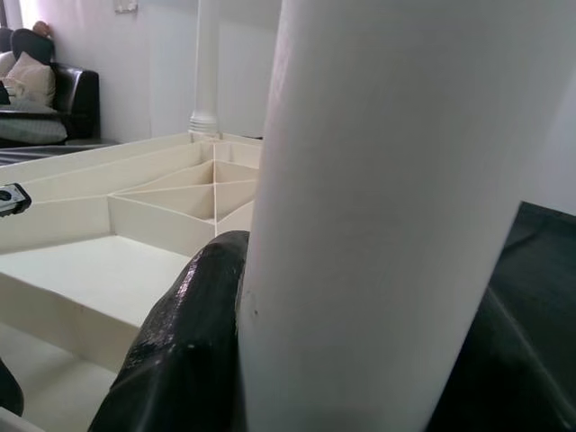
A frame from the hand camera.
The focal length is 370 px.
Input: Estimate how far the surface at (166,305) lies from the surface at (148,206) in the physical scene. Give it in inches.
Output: 10.5in
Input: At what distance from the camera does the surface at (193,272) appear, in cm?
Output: 6.7cm
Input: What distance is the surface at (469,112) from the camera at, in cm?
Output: 5.3cm
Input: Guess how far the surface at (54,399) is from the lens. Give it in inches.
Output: 7.4in
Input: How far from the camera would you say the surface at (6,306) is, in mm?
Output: 226mm
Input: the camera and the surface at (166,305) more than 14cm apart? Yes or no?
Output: No
